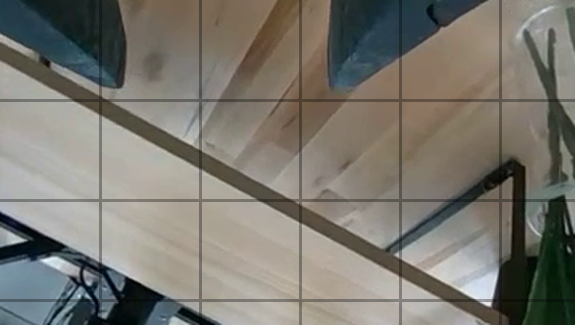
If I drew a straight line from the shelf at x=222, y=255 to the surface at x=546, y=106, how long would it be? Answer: 8.7in
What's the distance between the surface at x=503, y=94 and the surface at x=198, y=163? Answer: 8.8in
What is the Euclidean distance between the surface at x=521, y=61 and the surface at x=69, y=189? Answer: 12.1in
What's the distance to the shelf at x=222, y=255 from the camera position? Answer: 14.3in
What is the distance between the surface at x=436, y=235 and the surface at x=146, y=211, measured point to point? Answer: 11.5in
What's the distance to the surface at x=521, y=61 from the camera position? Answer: 12.6in
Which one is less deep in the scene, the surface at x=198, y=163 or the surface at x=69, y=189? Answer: the surface at x=198, y=163
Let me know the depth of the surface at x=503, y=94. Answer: 14.7in
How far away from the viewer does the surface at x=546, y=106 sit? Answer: 11.1in
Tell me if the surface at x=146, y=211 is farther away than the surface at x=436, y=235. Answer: no
